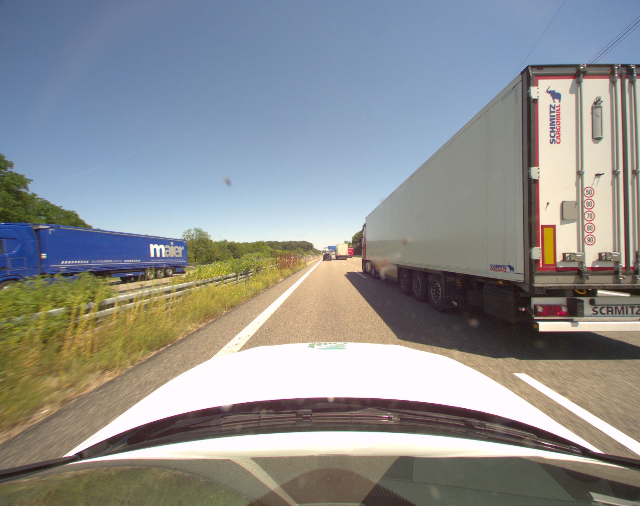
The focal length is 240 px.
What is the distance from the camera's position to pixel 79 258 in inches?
607

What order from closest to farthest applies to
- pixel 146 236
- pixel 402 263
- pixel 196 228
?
pixel 402 263 < pixel 146 236 < pixel 196 228

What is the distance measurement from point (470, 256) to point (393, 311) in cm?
237

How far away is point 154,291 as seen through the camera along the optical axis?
16.9ft

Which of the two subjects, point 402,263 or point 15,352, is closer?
point 15,352

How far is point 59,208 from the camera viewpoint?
6014 cm

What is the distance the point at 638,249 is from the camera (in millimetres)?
2236

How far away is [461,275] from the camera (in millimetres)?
4949

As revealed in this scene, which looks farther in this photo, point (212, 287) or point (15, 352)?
point (212, 287)

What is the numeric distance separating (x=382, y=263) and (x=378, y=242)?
4.10 feet

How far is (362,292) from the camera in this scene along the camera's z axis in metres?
9.37

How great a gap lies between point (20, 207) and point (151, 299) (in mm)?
69872

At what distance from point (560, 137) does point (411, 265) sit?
17.4 feet

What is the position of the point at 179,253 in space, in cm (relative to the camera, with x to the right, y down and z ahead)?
(-1569, 21, 2589)

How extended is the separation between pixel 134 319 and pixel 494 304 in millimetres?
6830

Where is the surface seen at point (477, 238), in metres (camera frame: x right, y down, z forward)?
(2.77, -0.24, 4.33)

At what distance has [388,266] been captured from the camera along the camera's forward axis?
1096 centimetres

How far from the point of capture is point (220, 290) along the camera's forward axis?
24.3 feet

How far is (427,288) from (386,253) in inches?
173

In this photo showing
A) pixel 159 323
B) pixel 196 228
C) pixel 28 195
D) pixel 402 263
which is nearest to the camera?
pixel 159 323

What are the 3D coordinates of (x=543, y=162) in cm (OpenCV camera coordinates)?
(276, -111, 301)

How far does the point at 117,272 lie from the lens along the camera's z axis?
18771 millimetres

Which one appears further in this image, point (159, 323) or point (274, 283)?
point (274, 283)
